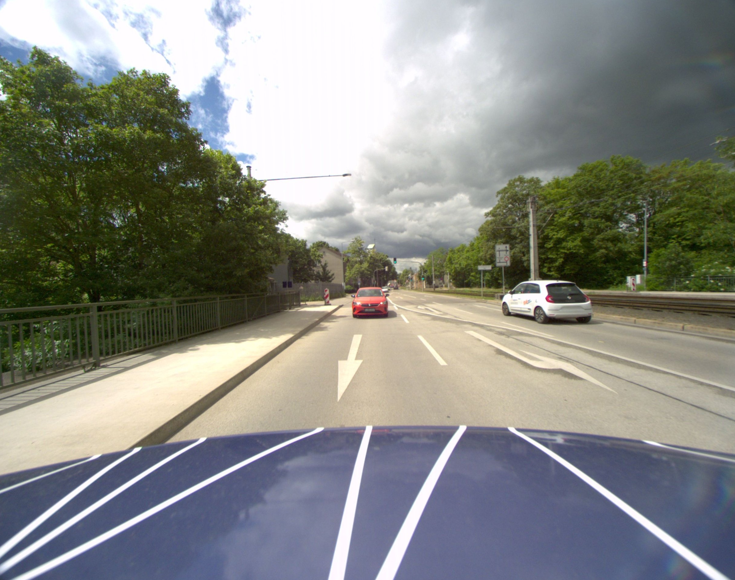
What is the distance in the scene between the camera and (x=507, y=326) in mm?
10134

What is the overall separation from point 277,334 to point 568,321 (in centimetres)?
891

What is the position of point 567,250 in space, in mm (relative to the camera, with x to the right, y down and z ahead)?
(24961, -4920, 34335)

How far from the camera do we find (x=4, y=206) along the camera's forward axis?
5.93 m

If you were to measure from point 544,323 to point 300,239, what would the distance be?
53477mm

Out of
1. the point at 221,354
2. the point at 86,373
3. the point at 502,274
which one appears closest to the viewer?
the point at 86,373

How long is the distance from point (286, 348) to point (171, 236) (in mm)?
6741

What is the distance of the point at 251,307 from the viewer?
1194cm

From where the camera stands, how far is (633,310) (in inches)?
469

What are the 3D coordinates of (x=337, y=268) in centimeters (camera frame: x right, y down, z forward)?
(-771, -559, 7123)

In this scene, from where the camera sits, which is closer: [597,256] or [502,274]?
[597,256]

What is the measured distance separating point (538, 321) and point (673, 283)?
2269 centimetres

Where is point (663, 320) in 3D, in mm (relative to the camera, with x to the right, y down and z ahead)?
(9853, 1031, 9174)

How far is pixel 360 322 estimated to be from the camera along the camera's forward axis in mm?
12448

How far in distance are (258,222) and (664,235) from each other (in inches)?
1872

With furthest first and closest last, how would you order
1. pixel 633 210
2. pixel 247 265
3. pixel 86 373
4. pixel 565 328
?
pixel 633 210 > pixel 247 265 > pixel 565 328 > pixel 86 373

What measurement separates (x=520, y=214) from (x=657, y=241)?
1678 centimetres

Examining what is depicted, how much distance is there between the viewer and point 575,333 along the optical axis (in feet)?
27.8

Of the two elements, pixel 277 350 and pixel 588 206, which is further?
pixel 588 206

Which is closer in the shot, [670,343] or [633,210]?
[670,343]

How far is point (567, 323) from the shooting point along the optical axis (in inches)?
328

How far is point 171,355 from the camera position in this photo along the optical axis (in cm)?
656

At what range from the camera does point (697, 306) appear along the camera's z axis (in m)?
11.6
